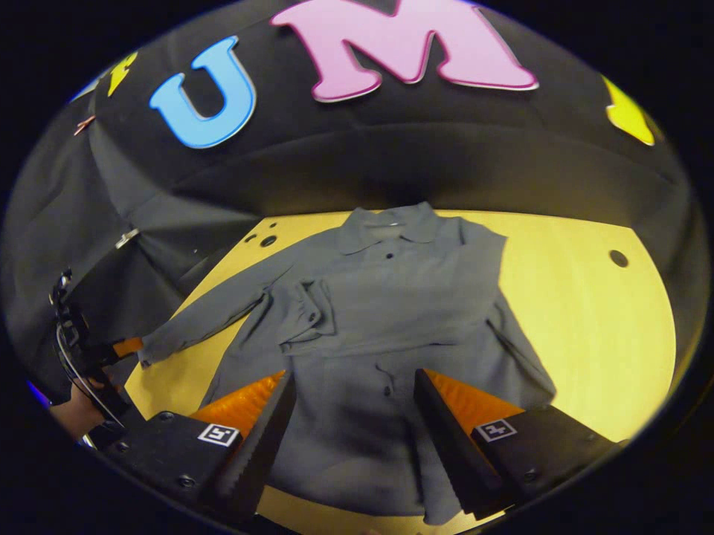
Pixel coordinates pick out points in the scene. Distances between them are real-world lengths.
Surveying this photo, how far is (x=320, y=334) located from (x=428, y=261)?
0.220 metres

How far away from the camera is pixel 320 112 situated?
0.329 meters

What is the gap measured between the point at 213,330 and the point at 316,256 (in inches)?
10.94

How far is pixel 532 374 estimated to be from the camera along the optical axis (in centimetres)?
18.0

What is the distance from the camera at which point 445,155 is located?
0.368 m

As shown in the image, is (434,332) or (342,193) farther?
(342,193)

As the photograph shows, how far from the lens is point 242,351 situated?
13.41 inches

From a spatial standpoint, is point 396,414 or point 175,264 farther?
point 175,264

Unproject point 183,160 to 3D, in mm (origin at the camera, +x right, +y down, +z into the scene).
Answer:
(-474, -344, 461)

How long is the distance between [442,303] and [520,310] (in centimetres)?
11.8

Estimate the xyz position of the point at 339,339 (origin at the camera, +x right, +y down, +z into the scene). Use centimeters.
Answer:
(-2.3, 11.3, 31.1)

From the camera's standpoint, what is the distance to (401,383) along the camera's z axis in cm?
23.9

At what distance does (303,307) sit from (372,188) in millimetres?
333

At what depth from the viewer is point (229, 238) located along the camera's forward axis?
0.756 metres

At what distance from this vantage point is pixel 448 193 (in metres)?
0.458

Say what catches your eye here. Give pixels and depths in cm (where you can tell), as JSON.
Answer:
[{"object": "grey shirt", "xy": [384, 312], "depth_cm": 33.2}, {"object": "yellow counter", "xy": [584, 312]}]

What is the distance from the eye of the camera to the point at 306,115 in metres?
0.337

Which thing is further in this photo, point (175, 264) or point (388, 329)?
point (175, 264)
